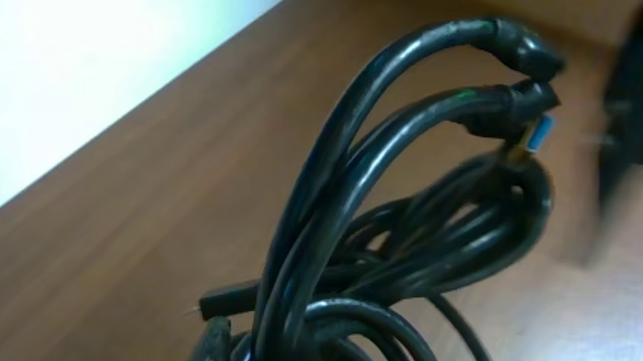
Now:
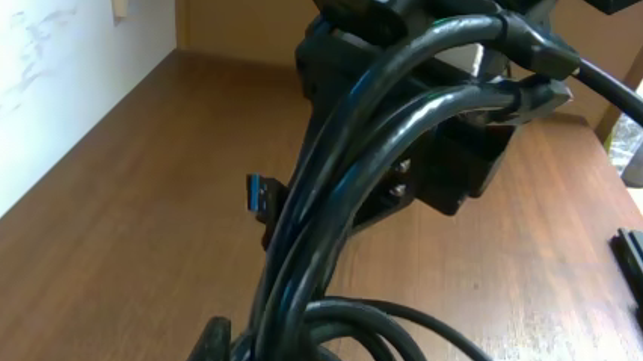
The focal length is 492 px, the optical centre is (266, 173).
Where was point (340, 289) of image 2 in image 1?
hidden
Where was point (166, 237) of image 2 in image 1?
[309, 147]
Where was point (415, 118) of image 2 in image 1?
moved
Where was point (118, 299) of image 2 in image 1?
[254, 195]
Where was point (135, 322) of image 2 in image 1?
[266, 220]
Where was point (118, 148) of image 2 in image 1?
[275, 47]
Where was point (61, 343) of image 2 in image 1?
[197, 221]
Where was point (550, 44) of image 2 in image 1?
moved
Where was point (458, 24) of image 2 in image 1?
moved
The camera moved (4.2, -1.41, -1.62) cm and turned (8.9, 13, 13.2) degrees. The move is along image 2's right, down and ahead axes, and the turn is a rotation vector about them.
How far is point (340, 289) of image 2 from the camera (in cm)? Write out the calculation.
In image 1: hidden, so can't triangulate
Depth ≈ 53.7 cm
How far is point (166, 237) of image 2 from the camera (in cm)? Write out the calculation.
In image 1: (309, 147)
Lens distortion: small
Without the rotation = (309, 147) rotated by (-8.9, -13, -13.2) degrees = (199, 227)
Parallax in x = 199 − 166 = 33 px
Pixels from centre = 199 − 266 = -67 px
Depth = (focal length × move right − pixels from centre × move ahead) ÷ parallax = (492 × 4.2 − (-67) × (-1.62)) ÷ 33 = (2066.4 − 108.54) ÷ 33 = 1957.86 ÷ 33 = 59.3 cm
